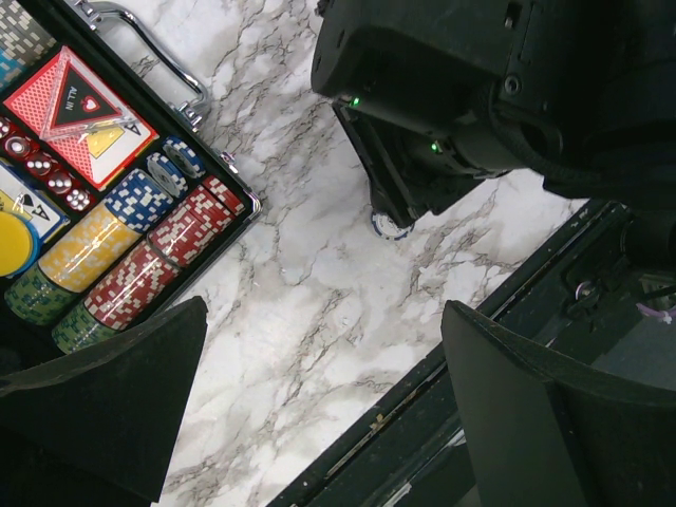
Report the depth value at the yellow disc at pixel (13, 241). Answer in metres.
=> From the viewpoint of this photo, the yellow disc at pixel (13, 241) is 0.311 metres away.
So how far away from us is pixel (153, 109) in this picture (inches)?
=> Measured from the camera, pixel (153, 109) is 12.7 inches away.
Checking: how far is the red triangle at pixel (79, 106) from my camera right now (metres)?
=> The camera is separated from the red triangle at pixel (79, 106) by 0.314 metres.
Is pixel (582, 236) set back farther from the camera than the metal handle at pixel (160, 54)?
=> yes
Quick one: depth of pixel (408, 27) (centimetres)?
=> In this image, the depth of pixel (408, 27) is roughly 12.6 centimetres.
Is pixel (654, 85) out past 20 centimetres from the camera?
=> no
